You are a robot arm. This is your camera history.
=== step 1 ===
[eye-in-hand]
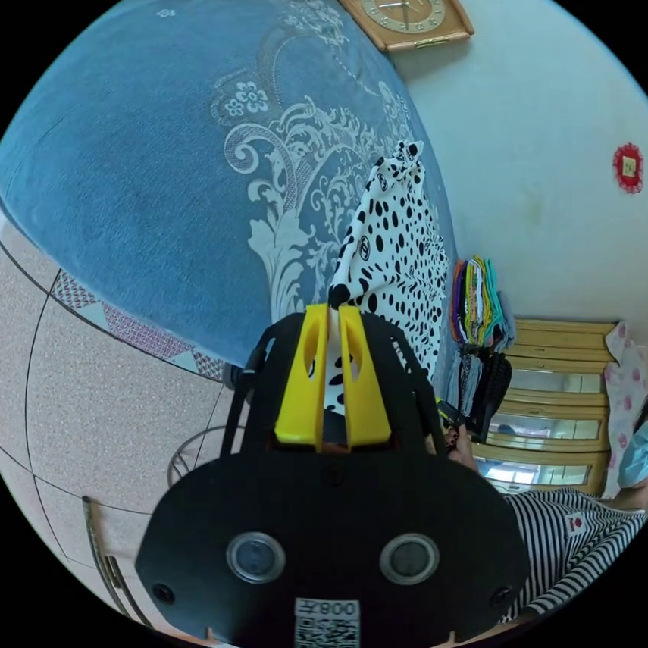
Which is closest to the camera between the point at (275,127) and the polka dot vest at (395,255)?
the point at (275,127)

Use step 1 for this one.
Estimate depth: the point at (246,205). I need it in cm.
16.5 centimetres

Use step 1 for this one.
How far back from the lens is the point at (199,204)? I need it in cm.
13.2 centimetres

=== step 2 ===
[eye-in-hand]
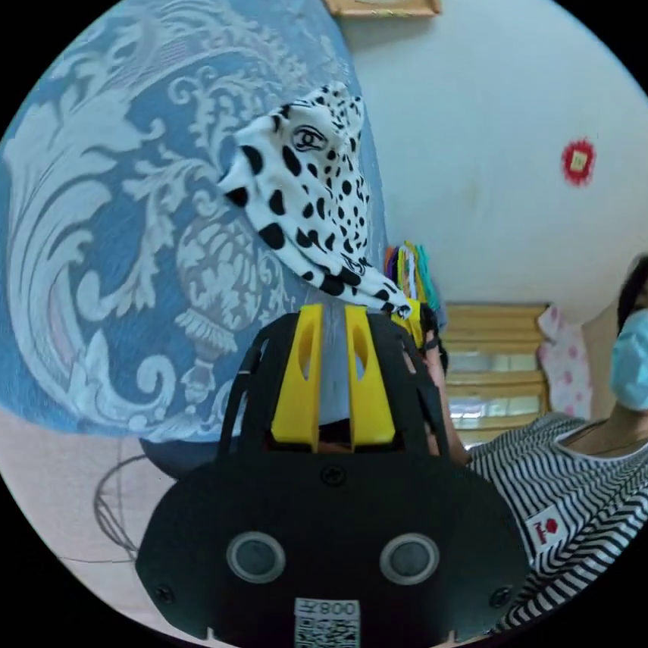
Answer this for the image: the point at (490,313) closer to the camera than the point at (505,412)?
no

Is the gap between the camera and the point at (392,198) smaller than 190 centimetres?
yes

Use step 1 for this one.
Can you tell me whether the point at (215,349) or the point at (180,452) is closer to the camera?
the point at (215,349)

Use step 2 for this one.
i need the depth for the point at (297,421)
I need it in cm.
6.7 centimetres

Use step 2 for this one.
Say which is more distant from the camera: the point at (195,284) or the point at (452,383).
the point at (452,383)

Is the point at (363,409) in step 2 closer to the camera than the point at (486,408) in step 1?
yes

